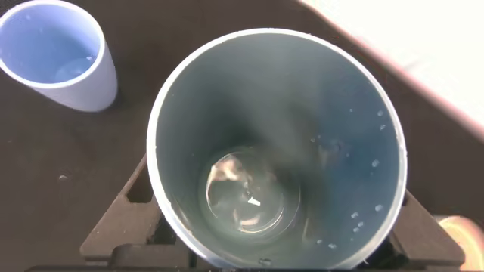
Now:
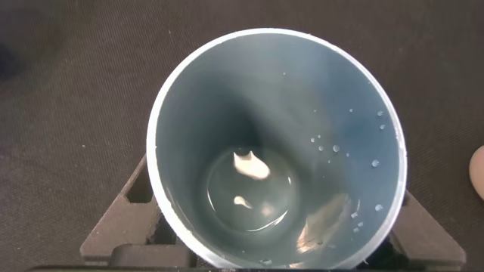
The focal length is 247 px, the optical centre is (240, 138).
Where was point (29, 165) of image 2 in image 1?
[124, 169]
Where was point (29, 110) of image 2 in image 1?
[128, 135]
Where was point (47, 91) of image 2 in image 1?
[141, 125]
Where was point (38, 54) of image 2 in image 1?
[140, 98]
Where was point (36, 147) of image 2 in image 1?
[130, 160]
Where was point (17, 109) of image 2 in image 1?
[121, 132]
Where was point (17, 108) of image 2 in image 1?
[122, 131]
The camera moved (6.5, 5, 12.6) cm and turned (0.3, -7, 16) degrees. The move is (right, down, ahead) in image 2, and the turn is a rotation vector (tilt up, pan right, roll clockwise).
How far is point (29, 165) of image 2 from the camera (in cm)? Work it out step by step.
In image 1: (124, 169)
Lens distortion: small
Without the rotation = (124, 169) rotated by (-0.3, 7, -16) degrees = (171, 194)
Parallax in x = 171 − 29 = 142 px
Pixels from centre = 171 − 240 = -69 px
Depth = (focal length × move right − pixels from centre × move ahead) / parallax = (247 × 6.5 − (-69) × 12.6) / 142 = (1605.5 − (-869.4)) / 142 = 2474.9 / 142 = 17.4 cm
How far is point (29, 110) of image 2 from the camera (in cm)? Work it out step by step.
In image 1: (128, 135)
Lens distortion: small
Without the rotation = (128, 135) rotated by (-0.3, 7, -16) degrees = (166, 162)
Parallax in x = 166 − 29 = 137 px
Pixels from centre = 166 − 240 = -74 px
Depth = (focal length × move right − pixels from centre × move ahead) / parallax = (247 × 6.5 − (-74) × 12.6) / 137 = (1605.5 − (-932.4)) / 137 = 2537.9 / 137 = 18.5 cm
